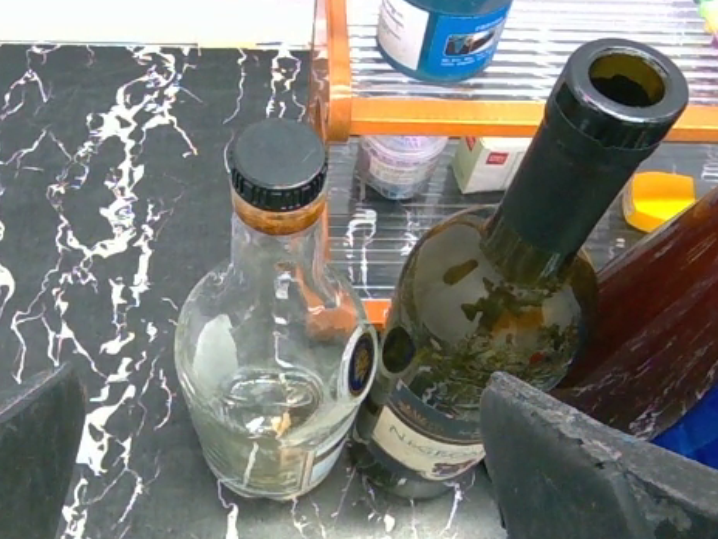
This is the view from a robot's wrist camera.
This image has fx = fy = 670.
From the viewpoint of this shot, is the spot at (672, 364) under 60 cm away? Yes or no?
yes
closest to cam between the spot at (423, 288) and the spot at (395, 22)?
spot at (423, 288)
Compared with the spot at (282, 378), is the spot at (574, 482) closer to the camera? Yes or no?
yes
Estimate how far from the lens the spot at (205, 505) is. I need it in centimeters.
38
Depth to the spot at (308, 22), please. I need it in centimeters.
59
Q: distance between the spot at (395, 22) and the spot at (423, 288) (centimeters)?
16
